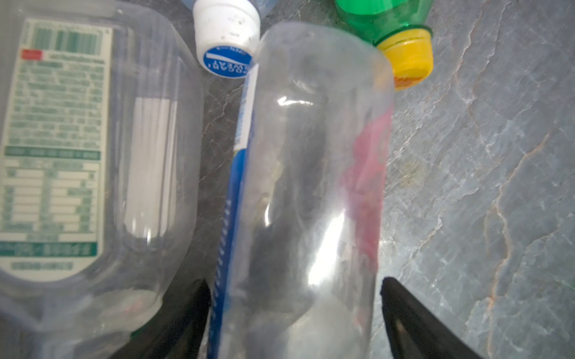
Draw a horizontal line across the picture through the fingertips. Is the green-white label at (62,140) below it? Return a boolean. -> false
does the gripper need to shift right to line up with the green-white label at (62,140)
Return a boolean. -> false
